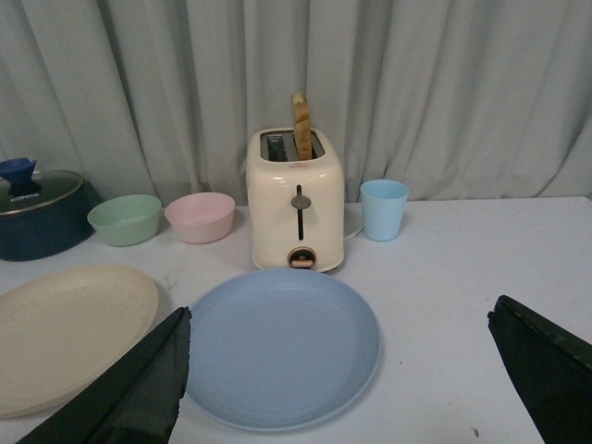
> Compute the x-y correction (end-effector frame, no approach) needed to point the gripper at the blue plate near column 282, row 345.
left 2.5 cm; down 26.0 cm
> tcp to the blue plate near column 282, row 345 along the approach axis, how far
roughly 22.1 cm
